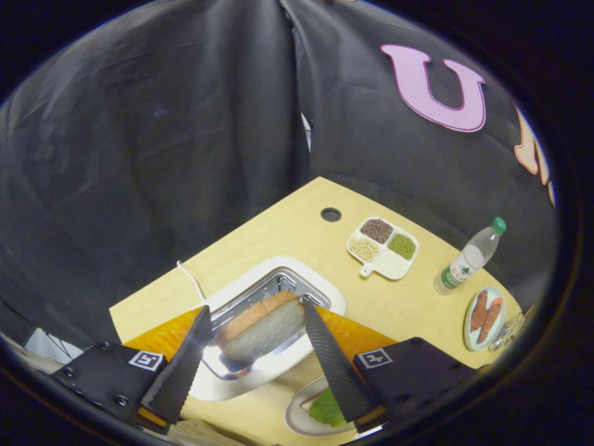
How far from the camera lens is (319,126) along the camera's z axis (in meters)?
0.60

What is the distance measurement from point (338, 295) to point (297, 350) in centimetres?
7.5

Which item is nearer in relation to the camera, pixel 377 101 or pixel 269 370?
pixel 269 370

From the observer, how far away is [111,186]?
14.30 inches

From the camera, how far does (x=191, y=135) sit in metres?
0.47

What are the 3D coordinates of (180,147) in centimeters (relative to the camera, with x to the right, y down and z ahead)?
(-31.8, -25.1, 46.6)

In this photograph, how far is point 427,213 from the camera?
56.0 centimetres

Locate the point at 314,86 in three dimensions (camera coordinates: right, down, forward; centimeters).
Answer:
(7.8, -49.1, 49.8)

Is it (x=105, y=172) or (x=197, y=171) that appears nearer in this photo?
(x=105, y=172)

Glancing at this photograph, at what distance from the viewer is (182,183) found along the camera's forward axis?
0.53 metres

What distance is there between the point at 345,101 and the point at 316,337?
0.65m

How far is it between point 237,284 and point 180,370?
0.15 meters

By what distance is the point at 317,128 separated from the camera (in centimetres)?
60.7

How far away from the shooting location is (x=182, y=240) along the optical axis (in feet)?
2.02

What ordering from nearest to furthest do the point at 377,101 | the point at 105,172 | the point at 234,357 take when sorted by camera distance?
the point at 234,357
the point at 105,172
the point at 377,101

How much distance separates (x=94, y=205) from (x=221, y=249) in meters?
0.41

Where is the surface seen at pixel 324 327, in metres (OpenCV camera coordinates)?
(0.019, 0.070, 0.104)

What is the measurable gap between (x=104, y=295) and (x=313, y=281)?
79.9 cm

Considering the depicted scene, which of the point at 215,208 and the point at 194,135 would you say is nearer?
the point at 194,135

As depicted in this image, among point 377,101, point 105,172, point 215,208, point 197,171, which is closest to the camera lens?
point 105,172

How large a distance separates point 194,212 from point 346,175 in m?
0.54

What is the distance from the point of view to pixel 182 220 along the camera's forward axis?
582mm

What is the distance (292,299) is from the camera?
0.15 metres
